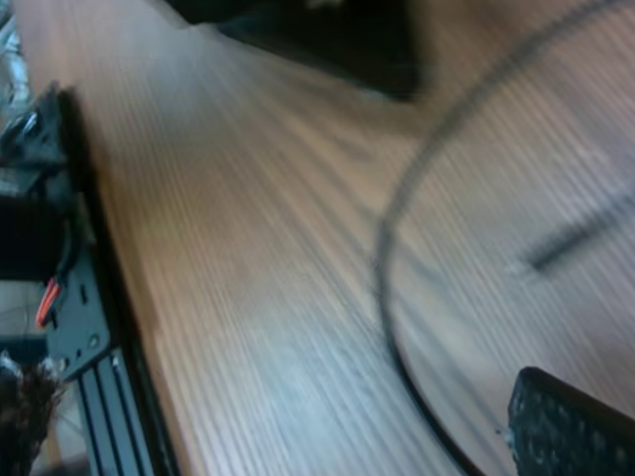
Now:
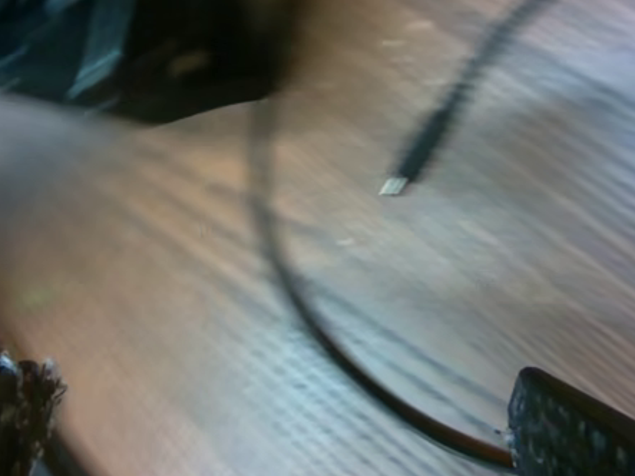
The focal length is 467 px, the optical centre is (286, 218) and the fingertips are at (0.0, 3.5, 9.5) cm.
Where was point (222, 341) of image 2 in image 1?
[315, 332]
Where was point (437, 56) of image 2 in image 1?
[597, 185]
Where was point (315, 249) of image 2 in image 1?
[425, 287]
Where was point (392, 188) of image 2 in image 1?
[514, 269]
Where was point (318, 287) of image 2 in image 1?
[415, 317]
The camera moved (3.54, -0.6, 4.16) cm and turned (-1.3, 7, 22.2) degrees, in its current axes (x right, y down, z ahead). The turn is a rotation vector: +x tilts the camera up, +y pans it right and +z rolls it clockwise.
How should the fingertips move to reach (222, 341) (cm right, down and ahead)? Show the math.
In image 1: (315, 332)
Lens distortion: small
With the camera's turn undone = (315, 332) rotated by (1.3, -7, -22.2) degrees = (298, 312)
Disparity in x = 298 - 222 = 76 px
Pixels from centre = 298 - 286 = 12 px
Depth = (focal length · move right - pixels from centre · move ahead) / disparity = (467 · 3.54 - 12 · 4.16) / 76 = (1653.18 - 49.92) / 76 = 1603.26 / 76 = 21.1 cm
Right of the camera = (x - centre x) · depth / focal length = (222 - 286) · 21.1 / 467 = -2.9 cm
Down from the camera = (y - centre y) · depth / focal length = (341 - 218) · 21.1 / 467 = 5.6 cm
From the fingertips = (right, down, depth) - fingertips = (-2.9, 5.6, 21.1) - (0.0, 3.5, 9.5) = (-2.9, 2.1, 11.6) cm
Between the fingers? no
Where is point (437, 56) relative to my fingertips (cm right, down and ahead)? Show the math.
In image 1: (597, 185)
Lens distortion: small
With the camera's turn undone = (597, 185) rotated by (1.3, -7, -22.2) degrees = (489, 79)
Disparity in x = 489 - 437 = 52 px
Pixels from centre = 489 - 286 = 203 px
Depth = (focal length · move right - pixels from centre · move ahead) / disparity = (467 · 3.54 - 203 · 4.16) / 52 = (1653.18 - 844.48) / 52 = 808.7 / 52 = 15.6 cm
Right of the camera = (x - centre x) · depth / focal length = (437 - 286) · 15.6 / 467 = 5.0 cm
Down from the camera = (y - centre y) · depth / focal length = (56 - 218) · 15.6 / 467 = -5.4 cm
From the fingertips = (right, down, depth) - fingertips = (5.0, -5.4, 15.6) - (0.0, 3.5, 9.5) = (5.0, -8.9, 6.1) cm
Between the fingers? no
